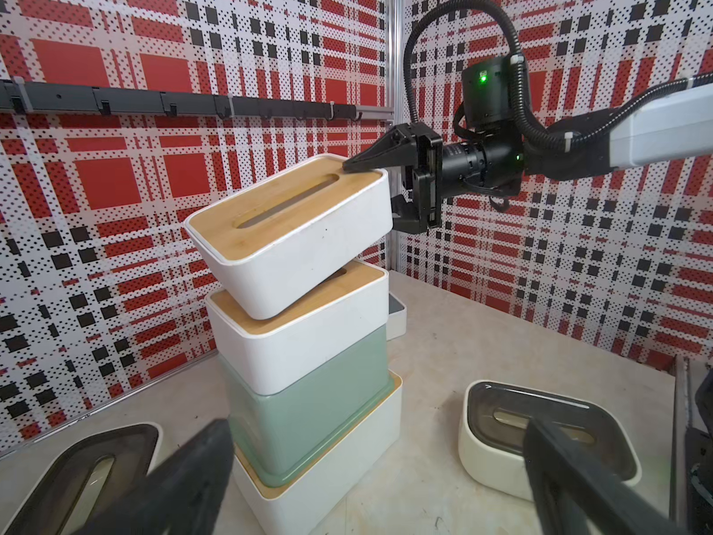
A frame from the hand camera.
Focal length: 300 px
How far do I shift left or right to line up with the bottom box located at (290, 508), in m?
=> 0.088 m to the left
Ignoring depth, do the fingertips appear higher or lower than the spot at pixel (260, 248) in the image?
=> lower
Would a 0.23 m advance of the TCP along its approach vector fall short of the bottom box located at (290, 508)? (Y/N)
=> N
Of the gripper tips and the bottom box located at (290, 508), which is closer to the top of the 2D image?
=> the gripper tips
